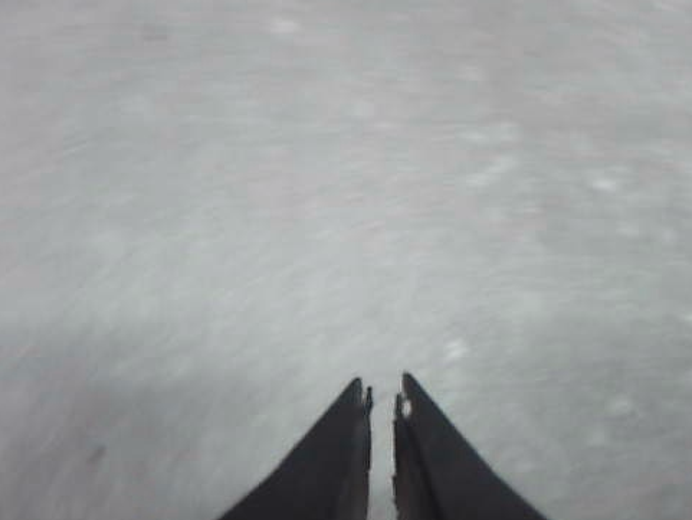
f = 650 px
Q1. When you look at this picture and think about how far things are from the camera, which would you say is nearer, the surface at x=474, y=468 or the surface at x=517, y=445? Tell me briefly.
A1. The surface at x=474, y=468 is closer to the camera.

Q2. Measure how far the surface at x=682, y=474 and the surface at x=576, y=465 are from each other. I need it in cm. Tell me briefly.
A2. It's about 4.7cm.

Q3. Quick one: depth of the surface at x=147, y=98? I need it in cm. Tell me briefly.
A3. 36.9cm.

Q4. I need to know: is the surface at x=318, y=127 nearer the camera than the surface at x=576, y=465 is? (yes/no)
A4. No.

Q5. which one is more distant the surface at x=682, y=474 or the surface at x=392, y=173
Tell me briefly.
A5. It would be the surface at x=392, y=173.

Q6. Report the point-to-point distance between the surface at x=474, y=468 and the surface at x=392, y=173. I need it in cm. Tell me briefly.
A6. About 27.7cm, straight-line.

Q7. Estimate, in the real 3D scene, the distance from the surface at x=147, y=98 to the surface at x=318, y=127. I need it in cm. Tell me briefly.
A7. Around 9.6cm, point to point.

